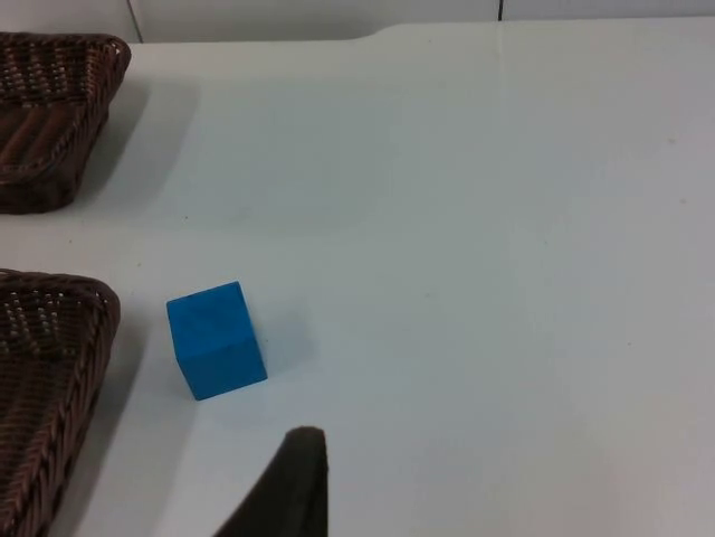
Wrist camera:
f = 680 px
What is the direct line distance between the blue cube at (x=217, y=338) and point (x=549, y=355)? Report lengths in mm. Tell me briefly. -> The distance is about 215 mm.
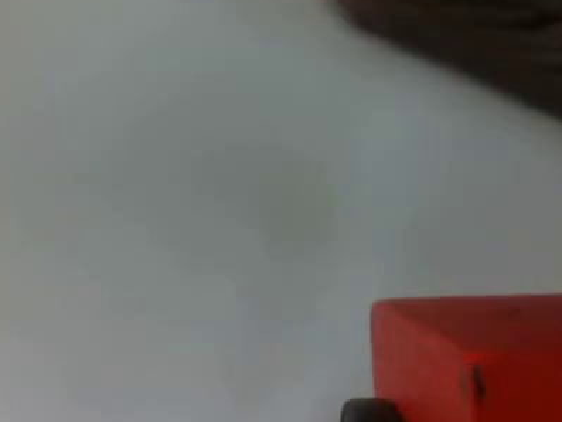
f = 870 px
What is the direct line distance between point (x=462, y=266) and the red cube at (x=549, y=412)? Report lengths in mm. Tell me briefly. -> The distance is about 162 mm.
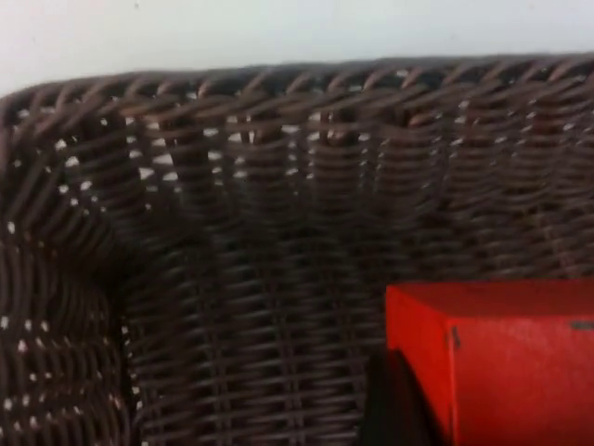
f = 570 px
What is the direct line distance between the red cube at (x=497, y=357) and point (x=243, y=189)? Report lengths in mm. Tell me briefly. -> The distance is about 117 mm.
